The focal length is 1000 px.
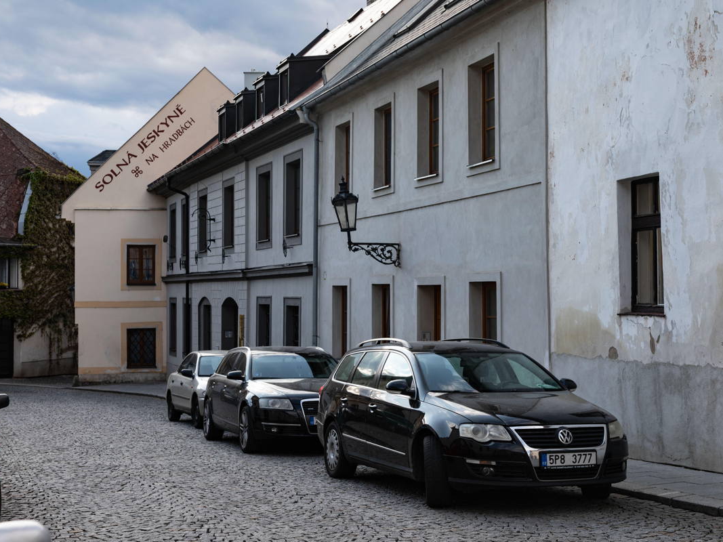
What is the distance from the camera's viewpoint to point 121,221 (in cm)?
3901

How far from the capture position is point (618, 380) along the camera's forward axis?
41.5ft

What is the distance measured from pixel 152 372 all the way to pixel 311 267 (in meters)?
17.9

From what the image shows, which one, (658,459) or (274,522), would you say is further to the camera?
(658,459)

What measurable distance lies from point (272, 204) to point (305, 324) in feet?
13.3

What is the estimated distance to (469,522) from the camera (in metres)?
8.32

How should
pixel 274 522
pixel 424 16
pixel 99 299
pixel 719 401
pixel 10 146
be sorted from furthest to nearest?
1. pixel 10 146
2. pixel 99 299
3. pixel 424 16
4. pixel 719 401
5. pixel 274 522

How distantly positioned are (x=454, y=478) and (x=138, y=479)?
436cm

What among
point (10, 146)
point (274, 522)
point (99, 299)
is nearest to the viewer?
point (274, 522)

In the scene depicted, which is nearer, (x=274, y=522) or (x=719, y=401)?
(x=274, y=522)

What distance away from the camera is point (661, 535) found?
765cm

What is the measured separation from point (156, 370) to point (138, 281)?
11.7 ft

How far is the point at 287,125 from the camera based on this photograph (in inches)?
964

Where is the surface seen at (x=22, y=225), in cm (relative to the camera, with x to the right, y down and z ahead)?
(-1506, -200, 4446)

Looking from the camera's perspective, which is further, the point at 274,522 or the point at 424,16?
the point at 424,16

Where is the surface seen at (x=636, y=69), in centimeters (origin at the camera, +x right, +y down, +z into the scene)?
(340, -249, 1229)

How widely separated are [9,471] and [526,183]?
321 inches

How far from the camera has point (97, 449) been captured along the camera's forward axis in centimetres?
1486

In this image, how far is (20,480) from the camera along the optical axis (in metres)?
11.4

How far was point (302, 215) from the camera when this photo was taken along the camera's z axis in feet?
79.4

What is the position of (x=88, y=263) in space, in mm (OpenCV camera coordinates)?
(-10598, -276, 38870)

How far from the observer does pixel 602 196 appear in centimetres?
1299

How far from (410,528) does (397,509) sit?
1.00 metres
